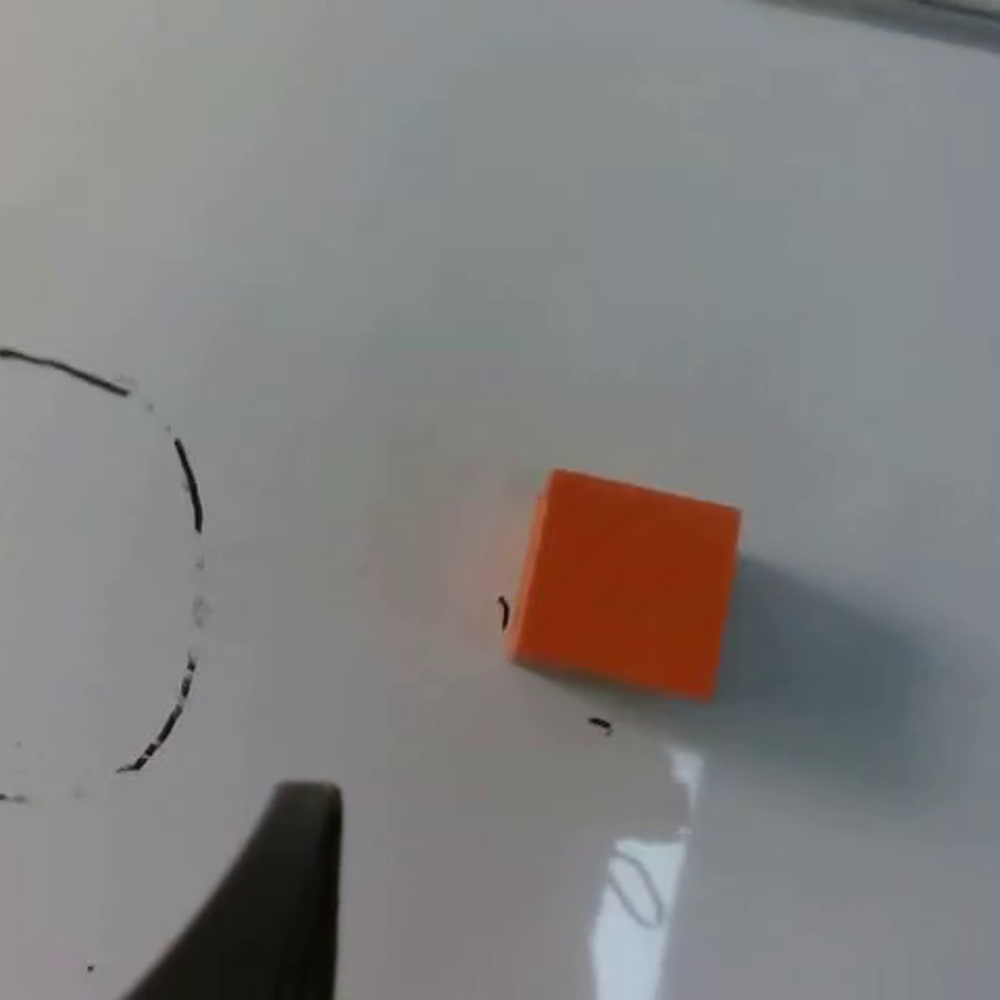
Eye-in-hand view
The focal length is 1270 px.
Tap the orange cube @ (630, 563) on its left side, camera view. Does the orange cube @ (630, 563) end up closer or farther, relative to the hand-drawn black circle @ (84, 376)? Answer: Farther
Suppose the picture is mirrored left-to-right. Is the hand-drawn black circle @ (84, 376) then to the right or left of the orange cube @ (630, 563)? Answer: Right
